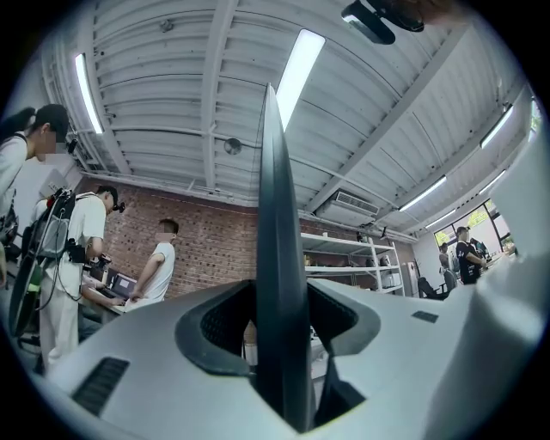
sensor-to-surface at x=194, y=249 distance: 1.7 meters
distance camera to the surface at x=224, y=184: 2.4 meters
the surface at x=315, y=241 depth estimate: 1.8 meters
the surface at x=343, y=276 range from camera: 2.3 meters
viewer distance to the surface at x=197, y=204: 2.0 meters
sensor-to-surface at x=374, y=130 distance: 1.3 meters
